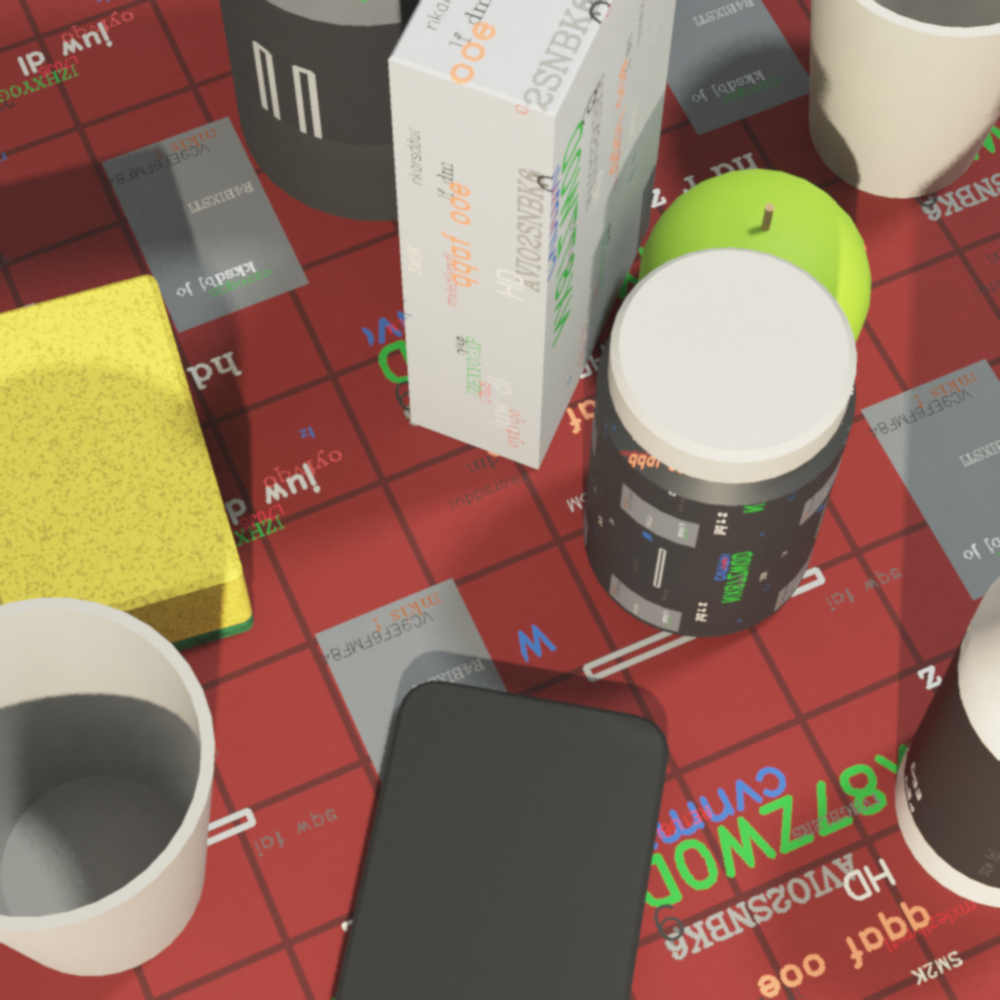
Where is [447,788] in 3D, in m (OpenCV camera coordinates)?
(-0.014, 0.076, 0.600)

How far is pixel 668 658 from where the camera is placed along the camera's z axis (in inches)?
24.62

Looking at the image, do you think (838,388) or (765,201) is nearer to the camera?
(838,388)

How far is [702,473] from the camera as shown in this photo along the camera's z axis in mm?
539

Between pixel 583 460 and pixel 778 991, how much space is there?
161mm

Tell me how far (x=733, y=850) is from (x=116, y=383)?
209mm

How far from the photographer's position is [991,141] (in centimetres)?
70.1

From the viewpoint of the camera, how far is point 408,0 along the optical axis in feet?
1.951

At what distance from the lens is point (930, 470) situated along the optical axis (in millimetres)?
651

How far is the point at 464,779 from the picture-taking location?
1.972 ft

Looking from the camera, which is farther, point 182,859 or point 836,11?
point 836,11

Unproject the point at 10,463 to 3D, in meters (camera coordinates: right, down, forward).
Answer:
(-0.131, -0.010, 0.607)

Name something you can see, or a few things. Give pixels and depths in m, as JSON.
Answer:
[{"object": "cup", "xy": [98, 786], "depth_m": 0.604}, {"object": "jar", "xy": [716, 439], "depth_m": 0.531}]

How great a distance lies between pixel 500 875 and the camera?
1.935ft

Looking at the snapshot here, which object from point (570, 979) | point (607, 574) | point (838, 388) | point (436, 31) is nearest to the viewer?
point (436, 31)

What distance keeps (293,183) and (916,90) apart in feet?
0.612

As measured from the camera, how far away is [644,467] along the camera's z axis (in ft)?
1.801

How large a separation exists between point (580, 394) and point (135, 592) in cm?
14.8
